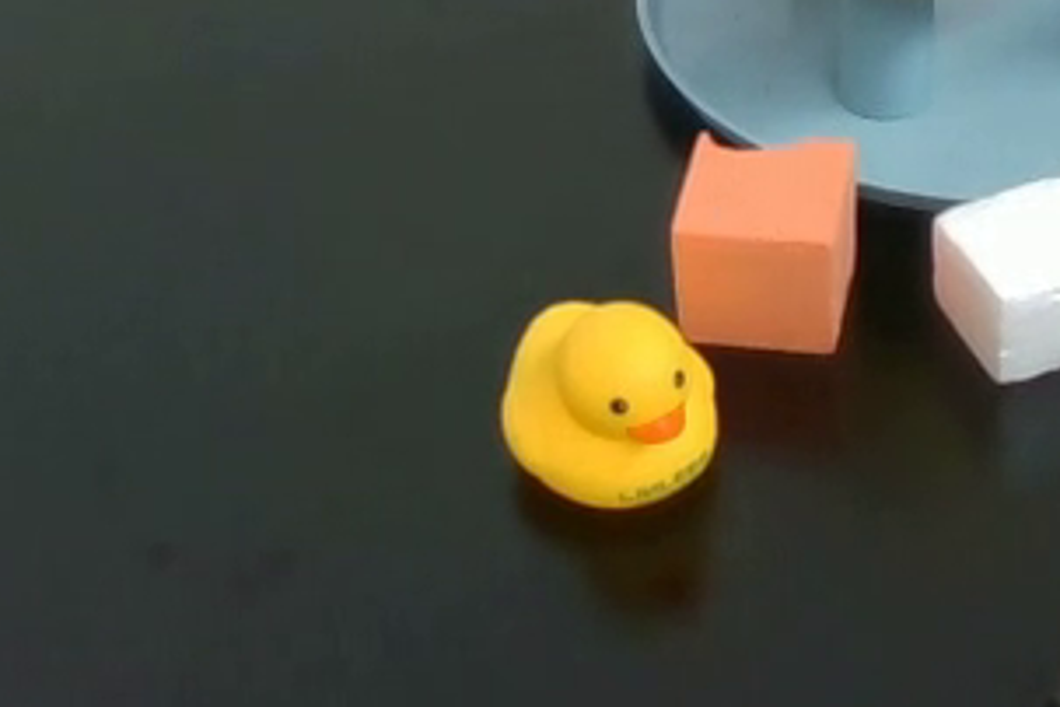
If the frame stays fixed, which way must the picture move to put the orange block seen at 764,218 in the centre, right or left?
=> left
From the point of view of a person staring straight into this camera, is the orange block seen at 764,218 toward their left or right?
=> left
